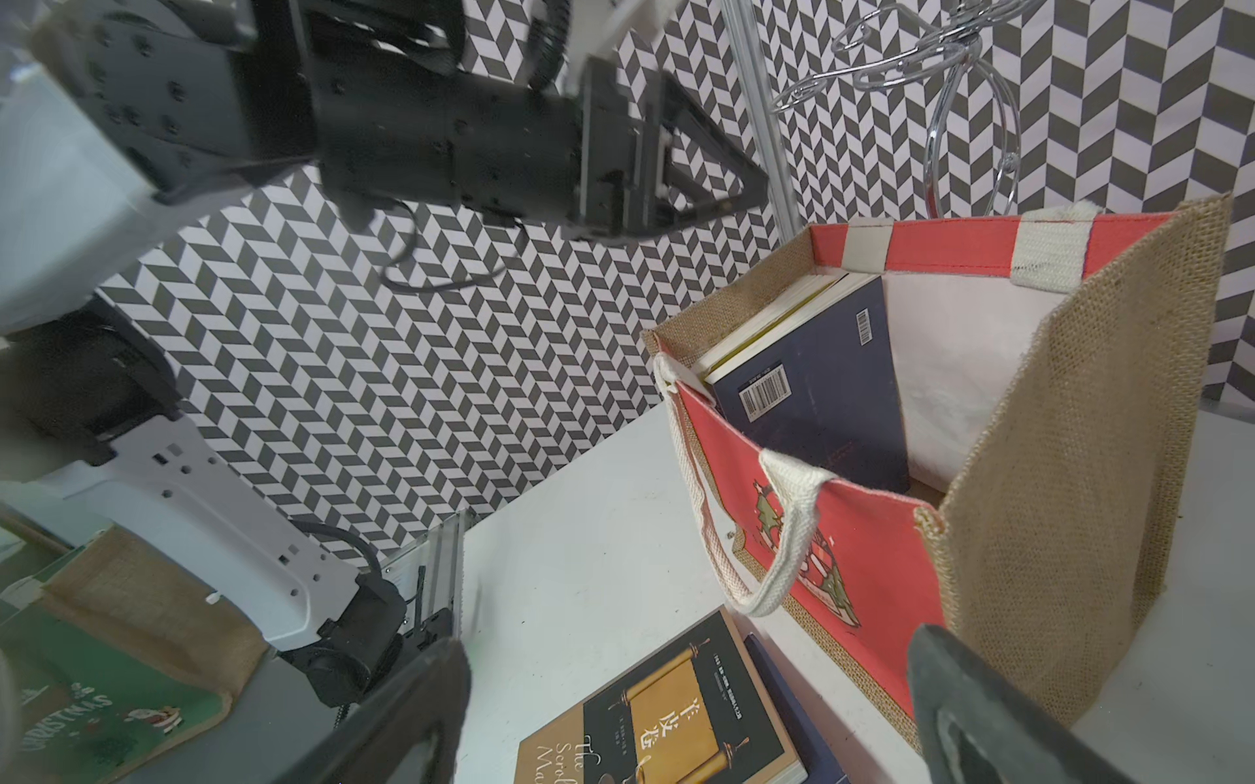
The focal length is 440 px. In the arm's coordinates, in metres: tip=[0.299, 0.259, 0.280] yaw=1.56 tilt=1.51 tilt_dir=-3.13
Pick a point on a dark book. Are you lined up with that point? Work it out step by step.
Dark book: at (795, 722)
Spot straight below the gripper: below the picture
Error right in the picture ≈ 0.008 m
Error up in the picture ≈ 0.105 m
Picture right, in the arm's axes = (cos(yaw), sin(yaw)) = (cos(1.56), sin(1.56)) = (0.011, 1.000)
Picture up, in the arm's axes = (-sin(yaw), cos(yaw)) = (-1.000, 0.011)
Move = error right × picture right + error up × picture up = 0.008 × (0.011, 1.000) + 0.105 × (-1.000, 0.011) = (-0.105, 0.009) m
Target = tip + move = (0.299, 0.259) + (-0.105, 0.009) = (0.194, 0.268) m
Length of the move = √((-0.105)² + 0.009²) = 0.105 m
Lined up (within 0.02 m)? 0.105 ≥ 0.02, so no
